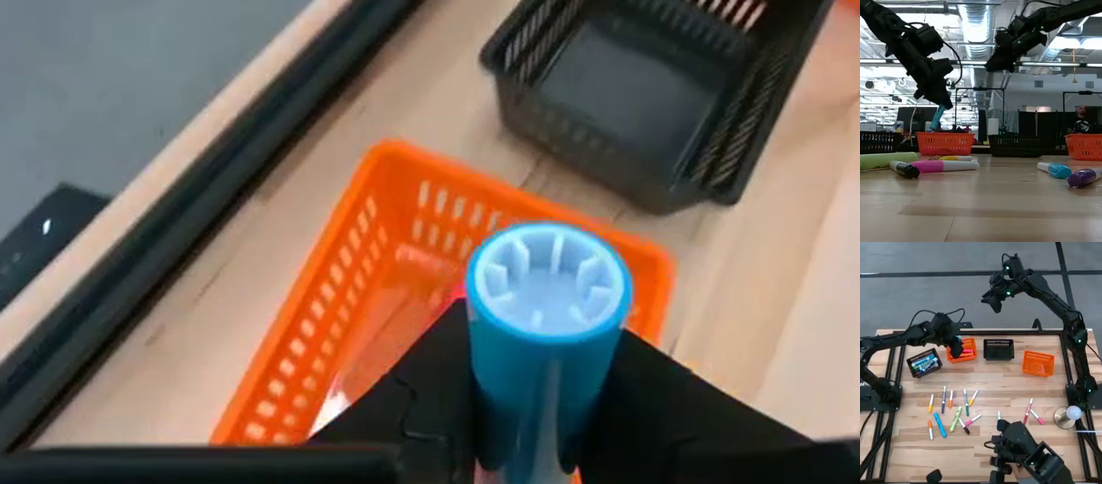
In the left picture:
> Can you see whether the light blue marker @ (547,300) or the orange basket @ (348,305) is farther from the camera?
the orange basket
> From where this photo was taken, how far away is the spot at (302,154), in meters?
0.26 m
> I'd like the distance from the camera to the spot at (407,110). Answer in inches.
11 in
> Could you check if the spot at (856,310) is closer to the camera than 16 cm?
no
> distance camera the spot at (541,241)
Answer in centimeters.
7 cm
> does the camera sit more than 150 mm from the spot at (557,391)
no
